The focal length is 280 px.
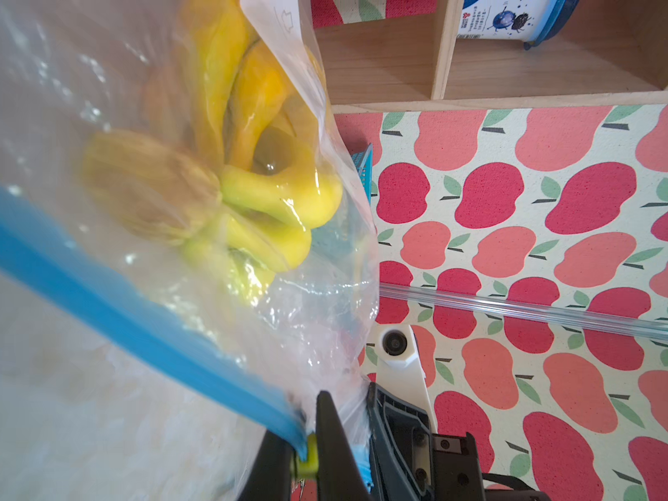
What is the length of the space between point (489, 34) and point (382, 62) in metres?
0.13

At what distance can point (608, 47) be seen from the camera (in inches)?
14.04

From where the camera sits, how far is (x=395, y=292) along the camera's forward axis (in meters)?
1.02

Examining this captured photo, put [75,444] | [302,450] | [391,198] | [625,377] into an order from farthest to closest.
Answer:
[625,377] > [391,198] > [75,444] > [302,450]

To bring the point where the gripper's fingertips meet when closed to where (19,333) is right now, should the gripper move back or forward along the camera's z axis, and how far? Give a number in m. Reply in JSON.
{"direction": "forward", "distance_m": 0.026}

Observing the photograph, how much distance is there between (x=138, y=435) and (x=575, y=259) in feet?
3.29

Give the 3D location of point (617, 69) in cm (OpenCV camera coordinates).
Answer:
(30.8, -18.7, 34.1)

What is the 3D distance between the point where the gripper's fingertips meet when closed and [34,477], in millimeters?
169

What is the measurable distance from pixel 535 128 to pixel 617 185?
0.756 ft

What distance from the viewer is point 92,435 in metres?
0.17

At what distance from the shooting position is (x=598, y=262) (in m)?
0.81

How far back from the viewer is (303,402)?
0.08m

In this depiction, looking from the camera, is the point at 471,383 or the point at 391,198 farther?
the point at 471,383

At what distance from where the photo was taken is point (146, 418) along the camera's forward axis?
207 mm

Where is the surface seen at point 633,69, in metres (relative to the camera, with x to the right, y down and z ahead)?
(0.322, -0.185, 0.338)

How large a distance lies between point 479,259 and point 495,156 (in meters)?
0.32

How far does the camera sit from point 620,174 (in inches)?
25.66

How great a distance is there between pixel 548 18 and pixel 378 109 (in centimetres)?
19.0

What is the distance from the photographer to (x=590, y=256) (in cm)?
80.5

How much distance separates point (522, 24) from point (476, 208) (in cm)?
47.1

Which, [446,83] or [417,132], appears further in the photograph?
[417,132]

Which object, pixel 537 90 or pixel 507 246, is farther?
pixel 507 246

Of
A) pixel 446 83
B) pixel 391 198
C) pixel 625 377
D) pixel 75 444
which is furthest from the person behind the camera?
pixel 625 377

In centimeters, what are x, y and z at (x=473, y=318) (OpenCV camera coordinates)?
(44.5, 20.6, 96.6)

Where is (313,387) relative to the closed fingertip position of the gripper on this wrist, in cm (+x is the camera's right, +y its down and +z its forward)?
(0.4, -1.1, -1.2)

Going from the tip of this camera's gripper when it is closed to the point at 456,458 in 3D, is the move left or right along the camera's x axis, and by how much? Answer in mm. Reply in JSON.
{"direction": "right", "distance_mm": 79}

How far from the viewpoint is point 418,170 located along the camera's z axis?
712 millimetres
